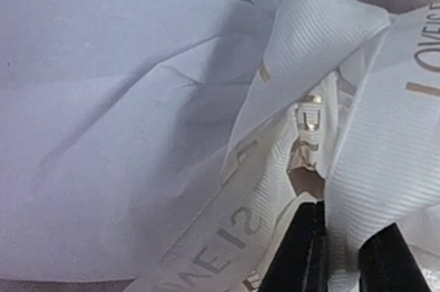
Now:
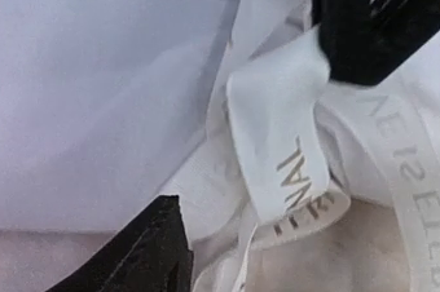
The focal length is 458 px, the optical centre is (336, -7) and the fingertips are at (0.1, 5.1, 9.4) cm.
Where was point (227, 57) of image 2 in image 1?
[256, 88]
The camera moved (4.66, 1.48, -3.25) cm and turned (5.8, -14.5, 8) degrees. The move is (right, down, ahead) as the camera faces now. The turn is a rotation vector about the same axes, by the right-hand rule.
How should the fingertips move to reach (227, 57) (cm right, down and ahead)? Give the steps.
Same point in image 1: (256, 88)
Lens distortion: small
With the camera's turn undone = (256, 88) rotated by (-5.8, 14.5, -8) degrees = (389, 139)
Shift in x = 389 − 227 = 162 px
Pixels from centre = 389 − 336 = 53 px
Depth = (focal length × move right − pixels from centre × move ahead) ÷ shift = (458 × 4.66 − 53 × (-3.25)) ÷ 162 = (2134.28 − (-172.25)) ÷ 162 = 2306.53 ÷ 162 = 14.2 cm
Right of the camera ≈ -3.5 cm
Down from the camera ≈ 2.1 cm
Offset = (right, down, depth) − fingertips = (-3.5, 2.1, 14.2) − (0.1, 5.1, 9.4) = (-3.6, -3.0, 4.8) cm
If I closed now, would that point be between the fingertips? no
